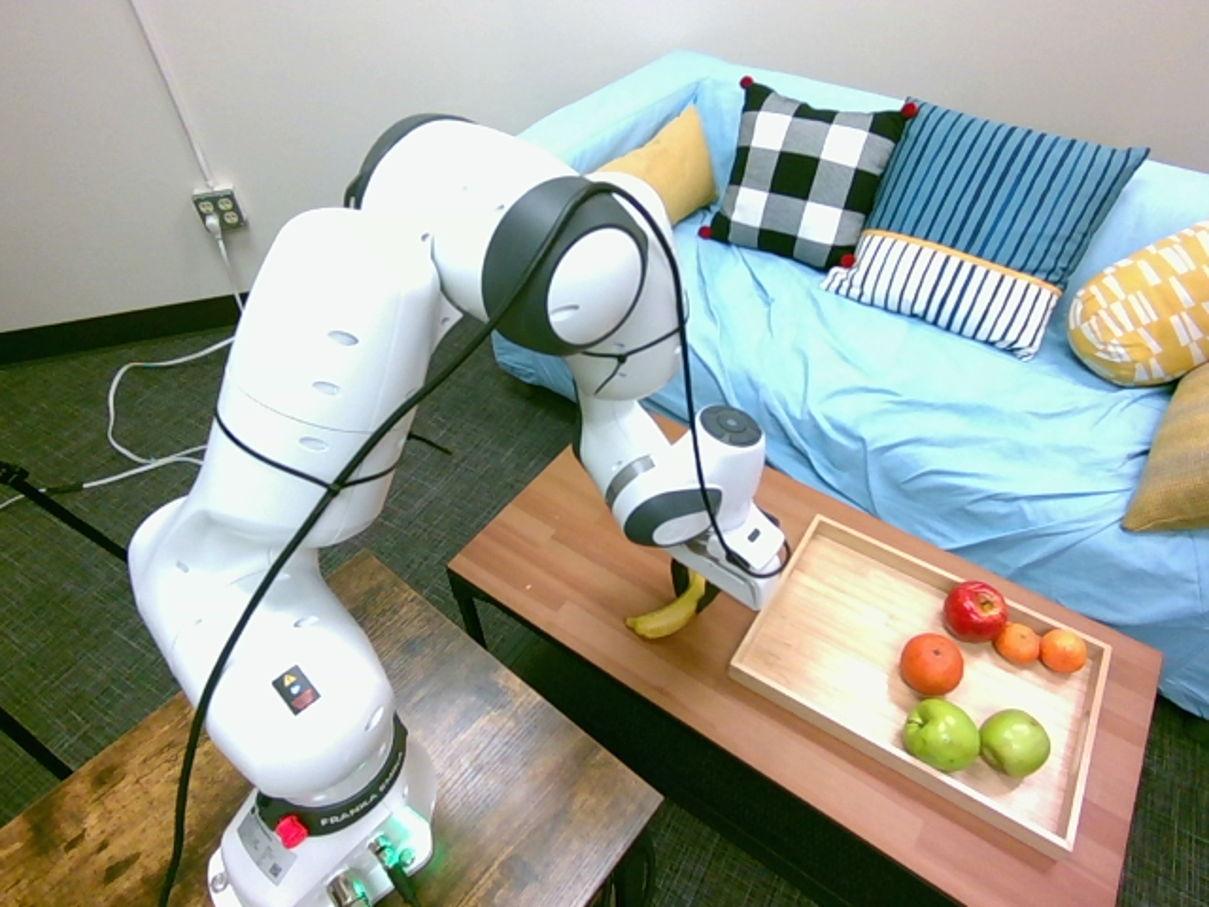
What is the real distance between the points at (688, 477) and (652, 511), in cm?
5.2
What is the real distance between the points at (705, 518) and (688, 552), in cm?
17.5
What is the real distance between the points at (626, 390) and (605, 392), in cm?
2.2
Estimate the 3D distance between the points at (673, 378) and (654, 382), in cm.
1.9
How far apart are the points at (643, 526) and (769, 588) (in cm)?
21.9
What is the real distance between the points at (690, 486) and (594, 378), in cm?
20.9
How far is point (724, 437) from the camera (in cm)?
78.7
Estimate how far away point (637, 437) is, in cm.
82.8
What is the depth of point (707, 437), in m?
0.791
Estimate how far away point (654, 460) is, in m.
0.803
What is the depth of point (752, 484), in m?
0.834
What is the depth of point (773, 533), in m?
0.896
